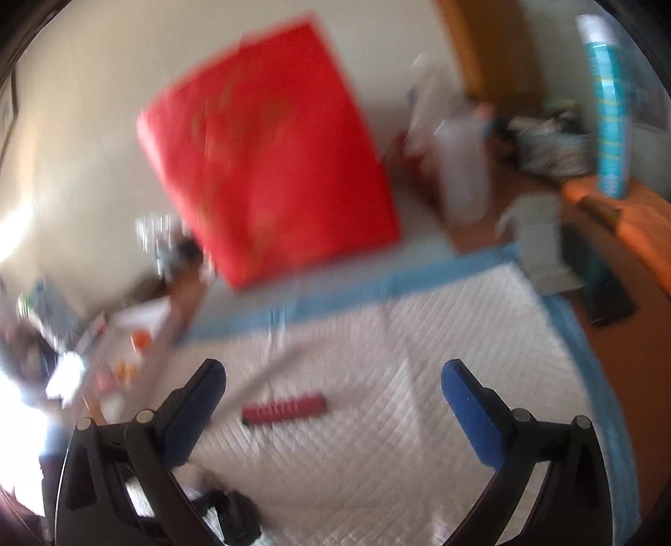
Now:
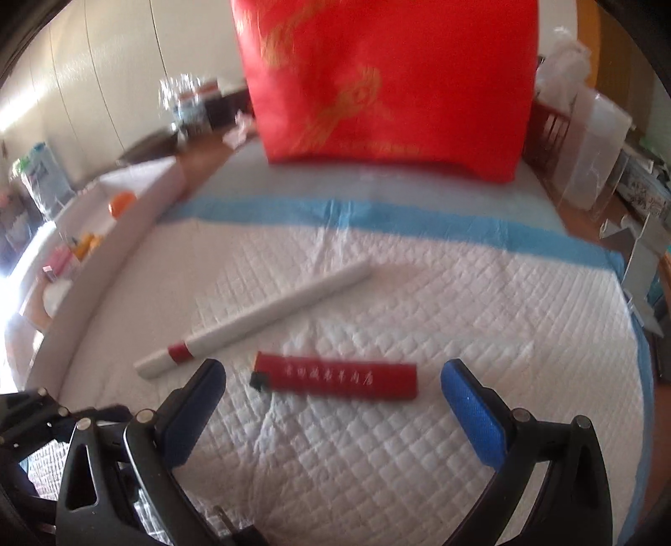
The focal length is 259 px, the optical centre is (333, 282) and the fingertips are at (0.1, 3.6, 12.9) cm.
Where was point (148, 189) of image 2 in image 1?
[159, 328]
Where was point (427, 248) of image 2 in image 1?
[332, 323]
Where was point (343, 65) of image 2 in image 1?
[249, 215]
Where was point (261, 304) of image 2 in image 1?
[242, 384]
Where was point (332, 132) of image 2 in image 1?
[262, 260]
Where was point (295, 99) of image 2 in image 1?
[231, 248]
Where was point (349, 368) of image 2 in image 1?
[287, 403]
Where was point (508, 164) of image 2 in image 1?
[389, 226]
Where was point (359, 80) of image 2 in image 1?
[261, 222]
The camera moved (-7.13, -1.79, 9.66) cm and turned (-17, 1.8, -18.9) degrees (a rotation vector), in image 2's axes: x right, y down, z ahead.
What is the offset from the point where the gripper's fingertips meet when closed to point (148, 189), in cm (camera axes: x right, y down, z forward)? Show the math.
Same point in image 1: (159, 328)
Lens distortion: too large to triangulate
Depth by eye ≈ 19.4 cm
Right of the camera ≈ -18.2 cm
Down from the camera ≈ -9.1 cm
From the fingertips = (right, down, depth) − fingertips = (-18.2, -9.1, 19.4) − (0.1, 3.6, 12.9) = (-18.3, -12.7, 6.5) cm
Would closing now pinch that exact spot? no
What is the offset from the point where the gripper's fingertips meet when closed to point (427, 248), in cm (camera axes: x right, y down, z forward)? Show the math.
Same point in image 1: (332, 323)
Lens distortion: small
Corrected for the turn = (332, 323) rotated by (17, -1.8, 18.9) degrees = (323, 243)
Parallax in x = 323 − 427 = -104 px
Pixels from centre = 323 − 333 = -10 px
Depth = (focal length × move right − pixels from centre × move ahead) ÷ parallax = (259 × (-7.13) − (-10) × 9.66) ÷ (-104) = (-1846.67 − (-96.6)) ÷ (-104) = -1750.07 ÷ (-104) = 16.8 cm
Right of the camera ≈ 6.5 cm
Down from the camera ≈ -2.3 cm
From the fingertips = (right, down, depth) − fingertips = (6.5, -2.3, 16.8) − (0.1, 3.6, 12.9) = (6.4, -5.9, 3.9) cm
Would closing now pinch that exact spot? no
